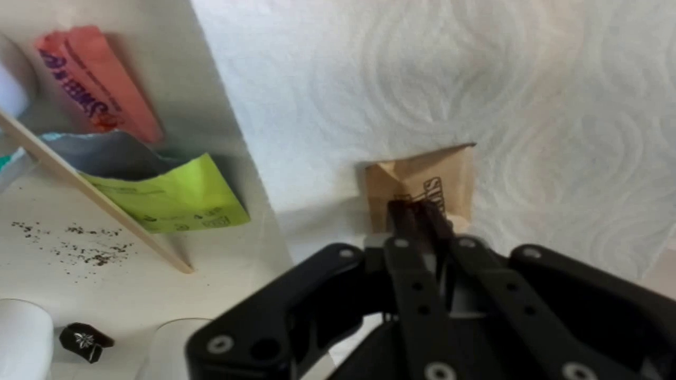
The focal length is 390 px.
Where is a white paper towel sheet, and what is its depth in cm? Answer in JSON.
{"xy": [554, 131], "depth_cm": 15.0}
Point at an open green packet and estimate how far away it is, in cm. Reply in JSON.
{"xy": [174, 196], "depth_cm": 15.0}
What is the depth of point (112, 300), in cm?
23.6
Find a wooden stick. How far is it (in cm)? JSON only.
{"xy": [106, 200], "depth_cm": 15.0}
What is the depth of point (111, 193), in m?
0.148
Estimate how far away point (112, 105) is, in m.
0.145
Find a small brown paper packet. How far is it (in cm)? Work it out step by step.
Pixel: (460, 180)
Edge pixels: (360, 189), (473, 188)
Size in the image = sqrt((473 - 360)^2 + (189 - 188)^2) = 113 px
Actual size: about 4.8 cm
Depth = focal length * actual size / size in the image = 390 * 4.8 / 113 = 16.6 cm
